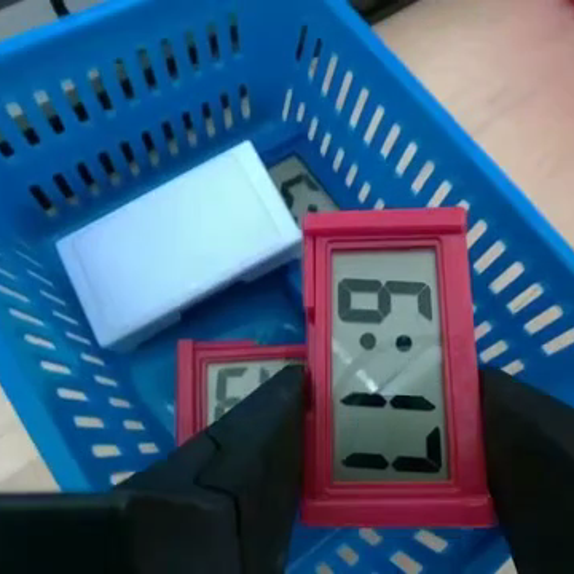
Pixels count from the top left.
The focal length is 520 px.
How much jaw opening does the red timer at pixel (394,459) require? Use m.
Close to 0.031 metres.
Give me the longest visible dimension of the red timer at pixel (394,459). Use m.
Best guess, 0.058 metres.
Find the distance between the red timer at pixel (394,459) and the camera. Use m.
I'd estimate 0.092 metres.
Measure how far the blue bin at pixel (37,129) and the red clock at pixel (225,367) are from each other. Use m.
It comes to 0.076 metres.
